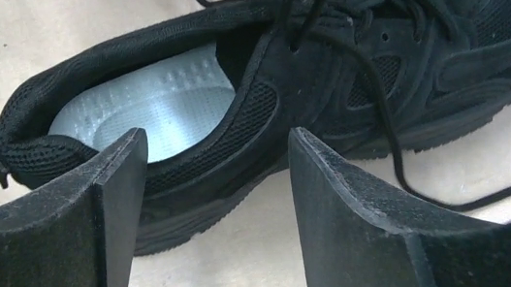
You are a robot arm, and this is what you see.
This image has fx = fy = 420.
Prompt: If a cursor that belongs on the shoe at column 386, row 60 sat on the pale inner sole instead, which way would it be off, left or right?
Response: left

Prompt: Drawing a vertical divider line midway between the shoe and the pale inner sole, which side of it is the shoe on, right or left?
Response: right

